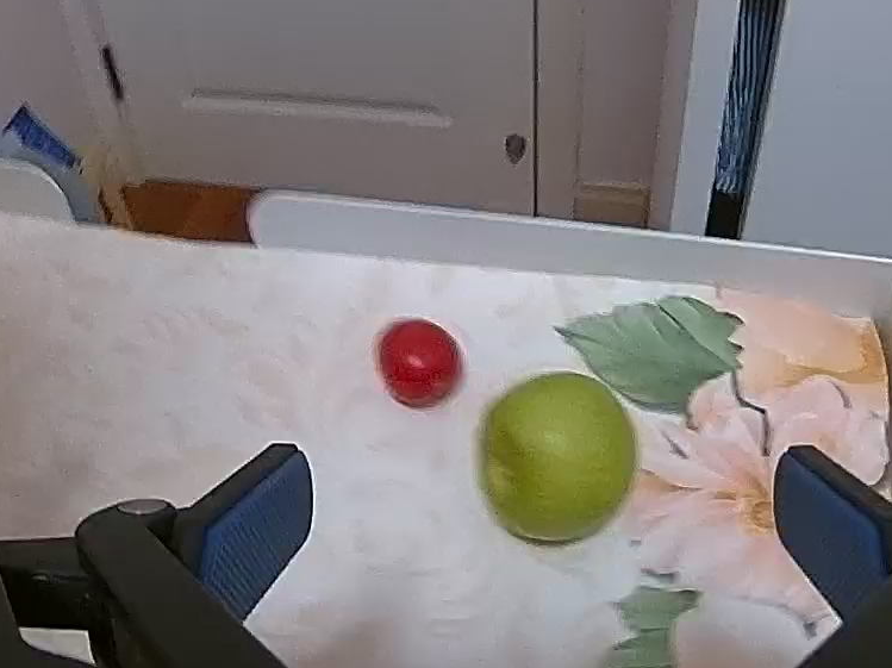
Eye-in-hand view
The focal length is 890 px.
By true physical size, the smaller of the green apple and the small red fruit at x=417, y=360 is the small red fruit.
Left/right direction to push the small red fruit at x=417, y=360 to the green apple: right.
